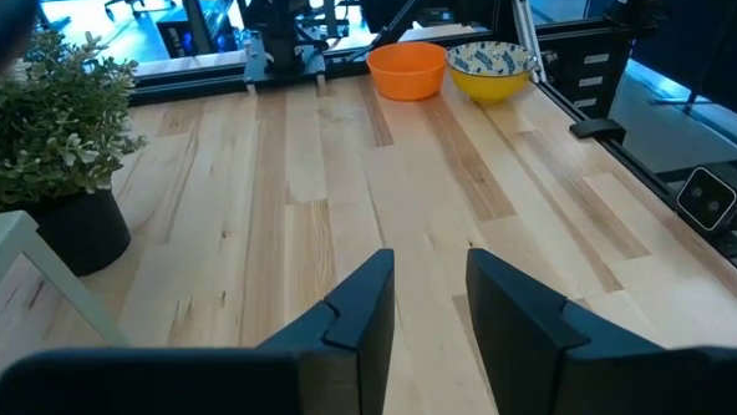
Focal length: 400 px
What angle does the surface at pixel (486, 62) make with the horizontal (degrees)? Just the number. 36
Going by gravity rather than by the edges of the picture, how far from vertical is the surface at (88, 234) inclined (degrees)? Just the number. 14
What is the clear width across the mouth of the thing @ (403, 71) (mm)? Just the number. 106
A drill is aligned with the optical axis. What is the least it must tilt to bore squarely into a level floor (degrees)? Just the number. 49
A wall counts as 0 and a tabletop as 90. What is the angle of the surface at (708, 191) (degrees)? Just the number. 7
